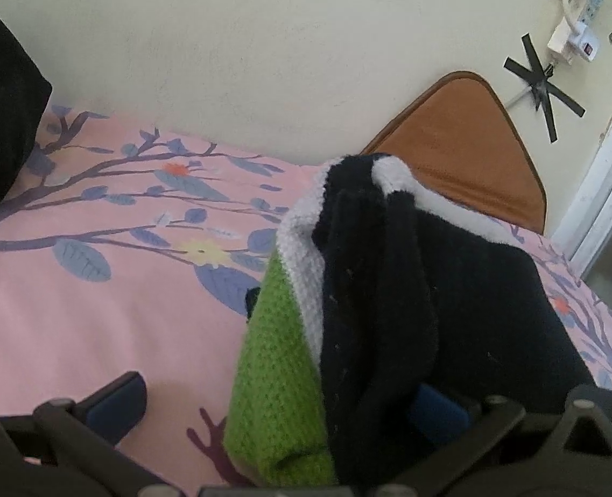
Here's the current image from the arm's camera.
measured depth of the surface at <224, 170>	14.9 in
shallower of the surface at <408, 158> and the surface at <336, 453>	the surface at <336, 453>
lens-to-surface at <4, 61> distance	8.2 in
